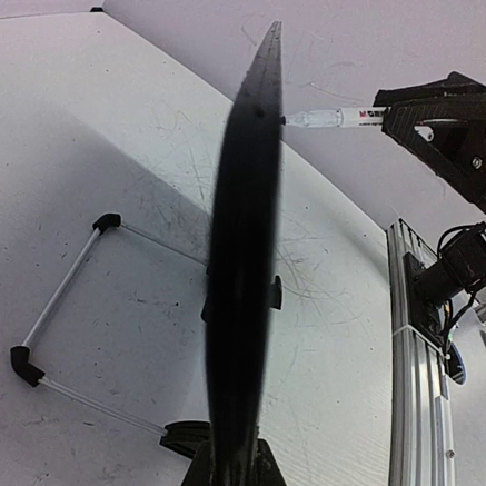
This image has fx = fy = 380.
- Say whether the whiteboard at 330,345 is less than 600 millimeters from the pincer tips.
- yes
- With depth held fixed, what translation aligns the gripper with the marker at 336,117?
- right 50 millimeters and up 76 millimeters
- If the gripper moves 300 millimeters in the direction it points, is it still short of the marker at 336,117, or not?
- no
